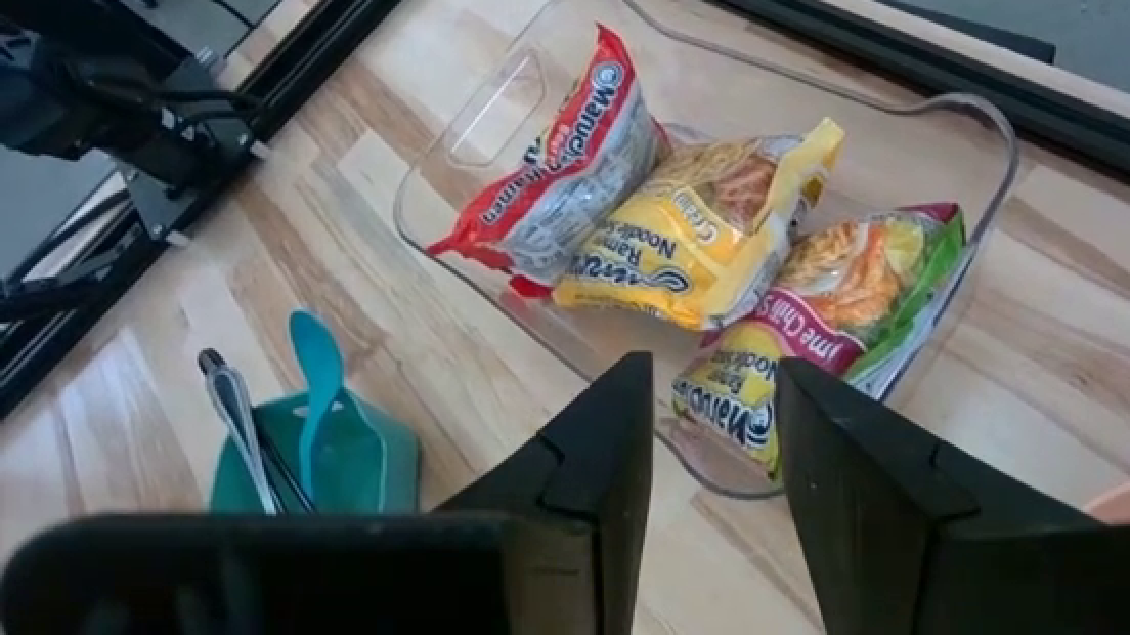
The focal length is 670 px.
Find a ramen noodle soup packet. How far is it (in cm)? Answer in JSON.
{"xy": [862, 275], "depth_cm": 24.3}
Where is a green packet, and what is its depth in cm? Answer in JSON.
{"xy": [907, 328], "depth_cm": 22.4}
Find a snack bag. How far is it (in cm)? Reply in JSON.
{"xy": [680, 259], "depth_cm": 28.9}
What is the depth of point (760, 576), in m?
0.298
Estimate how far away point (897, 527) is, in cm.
6.3
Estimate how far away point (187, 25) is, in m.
2.785
